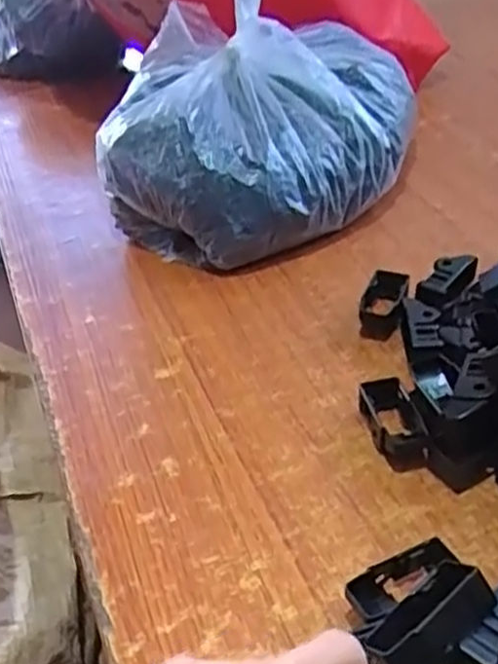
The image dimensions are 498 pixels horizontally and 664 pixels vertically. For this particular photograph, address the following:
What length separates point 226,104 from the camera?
50.8 cm

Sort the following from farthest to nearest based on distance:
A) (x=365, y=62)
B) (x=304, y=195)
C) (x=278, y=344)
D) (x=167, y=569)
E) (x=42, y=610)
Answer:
(x=365, y=62) > (x=304, y=195) > (x=278, y=344) > (x=42, y=610) > (x=167, y=569)

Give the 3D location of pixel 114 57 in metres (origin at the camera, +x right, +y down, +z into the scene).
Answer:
(-0.143, -0.290, 0.793)

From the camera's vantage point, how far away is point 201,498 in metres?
0.360

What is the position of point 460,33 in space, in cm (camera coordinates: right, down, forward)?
(31.3, -44.1, 112.9)

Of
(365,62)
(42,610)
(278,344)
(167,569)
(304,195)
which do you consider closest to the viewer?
(167,569)

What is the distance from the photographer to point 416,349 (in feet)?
1.341

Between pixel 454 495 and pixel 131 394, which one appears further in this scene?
pixel 131 394

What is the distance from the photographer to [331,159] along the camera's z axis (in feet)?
1.655

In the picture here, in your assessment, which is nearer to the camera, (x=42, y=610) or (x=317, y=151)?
(x=42, y=610)

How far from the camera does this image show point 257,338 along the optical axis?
451mm

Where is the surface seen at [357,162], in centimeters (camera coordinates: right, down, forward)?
(7.2, -11.4, 50.5)

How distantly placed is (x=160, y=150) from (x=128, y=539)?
0.261 meters

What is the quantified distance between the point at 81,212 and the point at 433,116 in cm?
32.5

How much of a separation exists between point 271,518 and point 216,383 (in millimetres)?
101

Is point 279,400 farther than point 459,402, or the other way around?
point 279,400

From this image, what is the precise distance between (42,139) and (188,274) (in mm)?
277

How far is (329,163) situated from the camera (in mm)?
504

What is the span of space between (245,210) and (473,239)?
164 mm

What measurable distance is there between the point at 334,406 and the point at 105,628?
0.554 ft

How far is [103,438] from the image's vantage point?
1.291 feet

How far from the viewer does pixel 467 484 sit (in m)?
0.354

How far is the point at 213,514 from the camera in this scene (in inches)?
13.90
